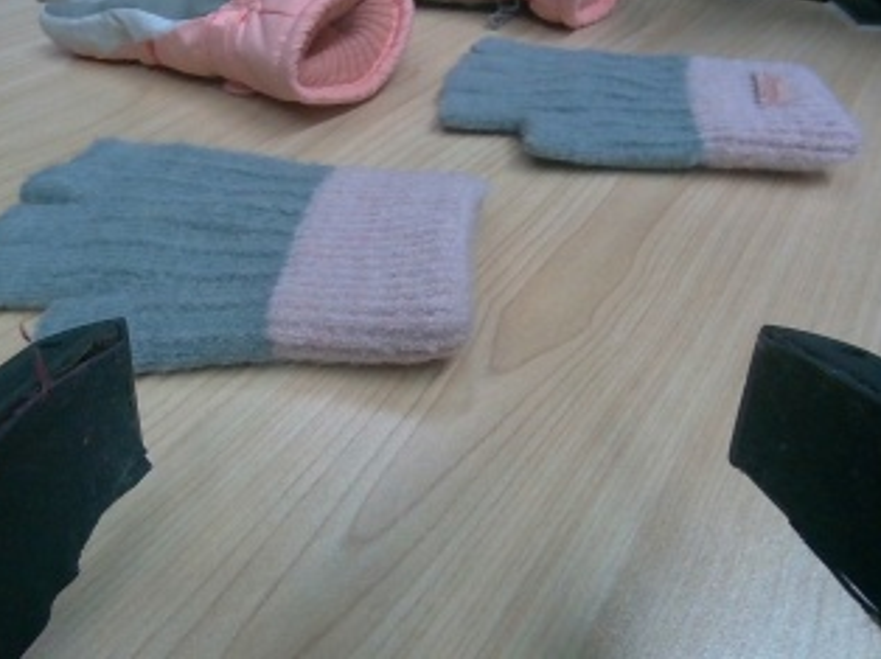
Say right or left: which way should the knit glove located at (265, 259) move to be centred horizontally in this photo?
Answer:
right
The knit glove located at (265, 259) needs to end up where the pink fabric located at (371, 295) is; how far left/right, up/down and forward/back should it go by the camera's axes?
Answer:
right 32 mm; down 12 mm; back 17 mm
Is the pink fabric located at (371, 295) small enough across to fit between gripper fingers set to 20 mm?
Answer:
no
